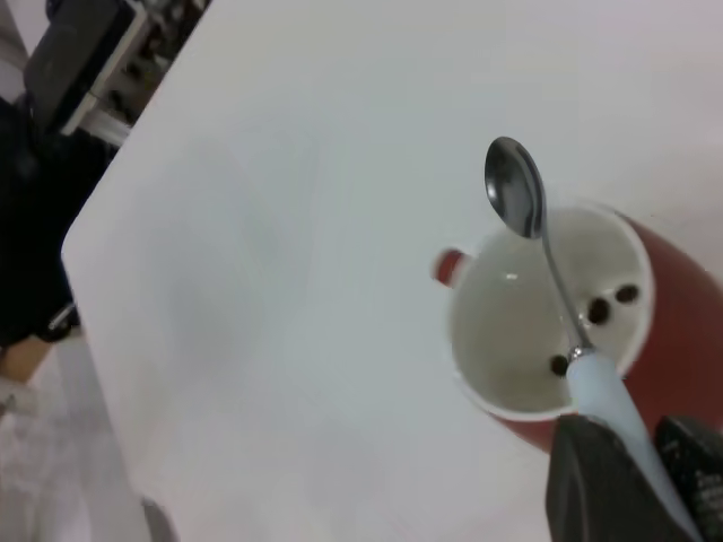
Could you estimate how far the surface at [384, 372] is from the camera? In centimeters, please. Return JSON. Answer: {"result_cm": 38.4}
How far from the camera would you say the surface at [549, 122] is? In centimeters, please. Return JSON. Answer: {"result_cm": 36.0}
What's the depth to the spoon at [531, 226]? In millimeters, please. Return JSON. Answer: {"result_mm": 191}
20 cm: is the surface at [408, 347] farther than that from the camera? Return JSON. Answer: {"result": true}
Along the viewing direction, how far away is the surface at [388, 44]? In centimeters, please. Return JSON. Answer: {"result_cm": 48.0}
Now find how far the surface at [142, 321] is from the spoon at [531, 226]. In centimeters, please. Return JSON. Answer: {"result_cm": 47.2}
